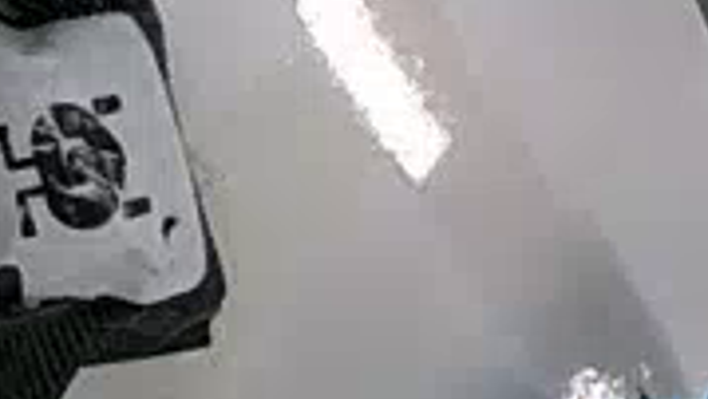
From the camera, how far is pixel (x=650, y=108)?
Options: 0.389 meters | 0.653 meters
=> 0.389 meters
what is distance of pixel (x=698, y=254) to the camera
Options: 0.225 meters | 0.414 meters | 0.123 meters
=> 0.414 meters
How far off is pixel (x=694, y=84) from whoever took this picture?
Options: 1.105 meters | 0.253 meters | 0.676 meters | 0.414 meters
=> 0.414 meters
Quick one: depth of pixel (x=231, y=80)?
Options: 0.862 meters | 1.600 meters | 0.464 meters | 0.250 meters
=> 0.250 meters
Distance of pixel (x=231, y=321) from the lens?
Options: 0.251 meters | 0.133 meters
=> 0.251 meters
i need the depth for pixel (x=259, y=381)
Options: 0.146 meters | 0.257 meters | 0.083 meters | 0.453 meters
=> 0.257 meters
